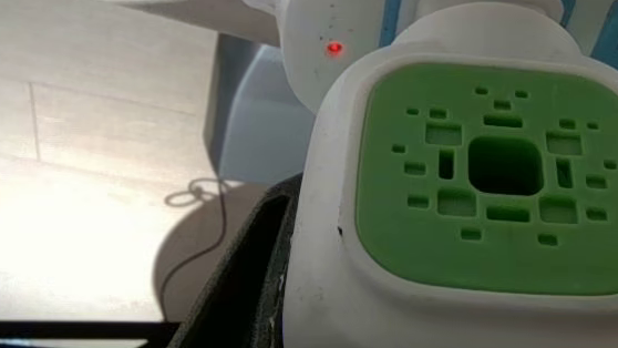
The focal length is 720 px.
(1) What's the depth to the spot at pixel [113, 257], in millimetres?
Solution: Around 1488 millimetres.
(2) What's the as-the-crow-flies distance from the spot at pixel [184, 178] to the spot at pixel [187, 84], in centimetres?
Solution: Around 22.1 centimetres.
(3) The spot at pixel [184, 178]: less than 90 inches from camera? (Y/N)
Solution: Y.
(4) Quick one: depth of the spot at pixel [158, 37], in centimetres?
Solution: Around 105.5 centimetres.
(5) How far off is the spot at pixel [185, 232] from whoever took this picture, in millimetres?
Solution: Around 1411 millimetres.
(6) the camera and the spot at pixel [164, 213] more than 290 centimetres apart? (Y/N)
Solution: N.
